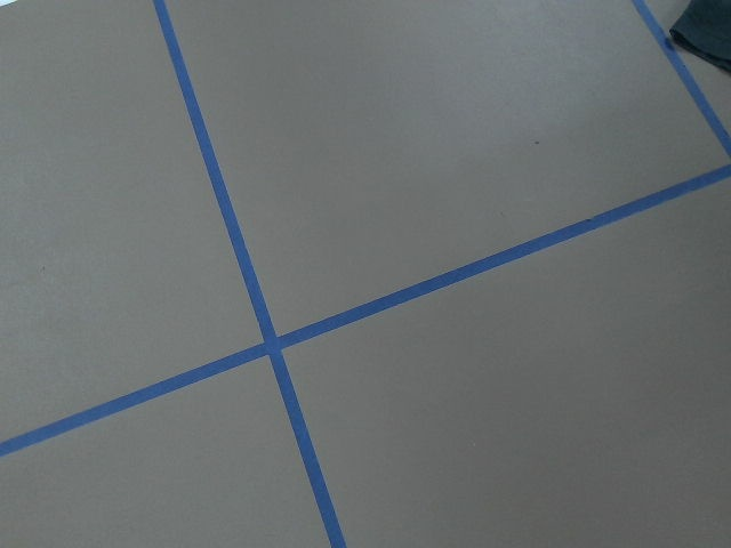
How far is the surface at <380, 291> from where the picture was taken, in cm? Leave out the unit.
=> 41.4
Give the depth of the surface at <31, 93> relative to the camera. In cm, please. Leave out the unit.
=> 47.2
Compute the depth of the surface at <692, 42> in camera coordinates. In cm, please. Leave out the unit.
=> 45.4
